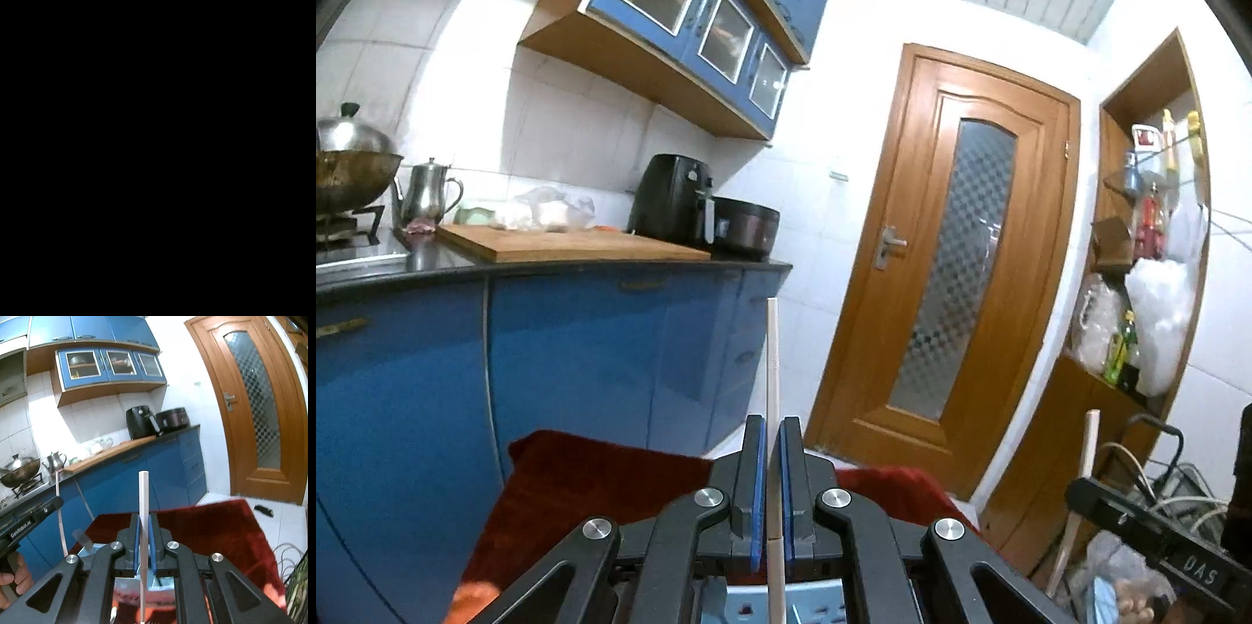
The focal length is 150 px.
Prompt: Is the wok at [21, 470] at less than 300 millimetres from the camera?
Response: No

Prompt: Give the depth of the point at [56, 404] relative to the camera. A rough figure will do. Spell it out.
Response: Nine hundred twenty-nine millimetres

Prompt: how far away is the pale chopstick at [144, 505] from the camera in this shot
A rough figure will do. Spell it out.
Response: One hundred fifteen millimetres

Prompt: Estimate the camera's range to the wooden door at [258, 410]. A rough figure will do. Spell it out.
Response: Nine hundred thirty-four millimetres

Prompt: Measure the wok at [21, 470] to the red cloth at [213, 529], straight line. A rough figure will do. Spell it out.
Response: Eight hundred ninety-four millimetres

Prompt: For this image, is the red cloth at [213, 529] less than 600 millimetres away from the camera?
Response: Yes

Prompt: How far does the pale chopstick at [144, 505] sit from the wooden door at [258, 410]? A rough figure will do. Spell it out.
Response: One thousand three hundred thirty-nine millimetres

